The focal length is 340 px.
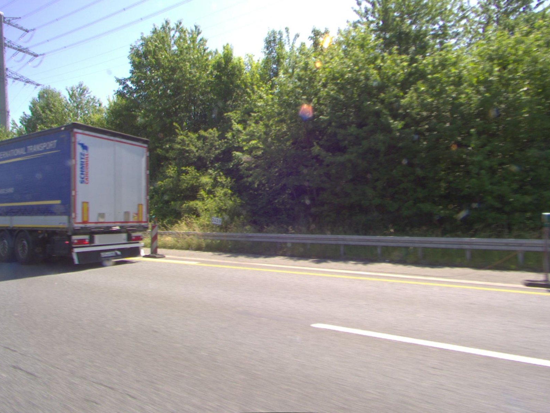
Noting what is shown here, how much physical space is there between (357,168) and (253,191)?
599 cm

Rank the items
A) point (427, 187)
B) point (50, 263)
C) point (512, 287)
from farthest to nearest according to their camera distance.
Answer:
point (427, 187)
point (50, 263)
point (512, 287)

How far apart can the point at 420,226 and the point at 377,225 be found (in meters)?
1.75

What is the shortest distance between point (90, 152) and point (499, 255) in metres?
12.1

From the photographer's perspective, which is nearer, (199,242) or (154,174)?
(154,174)

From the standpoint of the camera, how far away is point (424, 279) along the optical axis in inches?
311

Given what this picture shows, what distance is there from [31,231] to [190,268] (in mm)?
5360

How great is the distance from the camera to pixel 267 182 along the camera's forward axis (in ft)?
60.1

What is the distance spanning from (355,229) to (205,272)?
8.94 metres

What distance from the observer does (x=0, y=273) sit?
9157mm

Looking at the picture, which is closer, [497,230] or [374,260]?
[374,260]

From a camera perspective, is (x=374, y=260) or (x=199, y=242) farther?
(x=199, y=242)

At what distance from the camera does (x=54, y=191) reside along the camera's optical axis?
32.4 feet

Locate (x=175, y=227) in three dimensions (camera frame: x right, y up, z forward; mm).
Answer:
(-5135, -1032, 17455)

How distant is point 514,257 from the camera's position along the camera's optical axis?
31.8 feet

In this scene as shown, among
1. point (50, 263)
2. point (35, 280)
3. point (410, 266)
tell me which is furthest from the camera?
point (50, 263)

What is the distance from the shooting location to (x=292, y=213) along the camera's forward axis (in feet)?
59.6

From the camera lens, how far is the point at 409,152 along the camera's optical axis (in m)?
13.0

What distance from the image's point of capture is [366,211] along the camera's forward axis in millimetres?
17394

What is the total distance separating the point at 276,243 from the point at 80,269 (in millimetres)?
6931

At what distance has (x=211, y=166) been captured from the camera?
68.9 ft

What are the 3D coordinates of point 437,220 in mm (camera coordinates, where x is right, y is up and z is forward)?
(7127, -584, 14707)

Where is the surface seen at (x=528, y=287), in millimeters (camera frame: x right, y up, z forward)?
(5205, -1604, 6852)
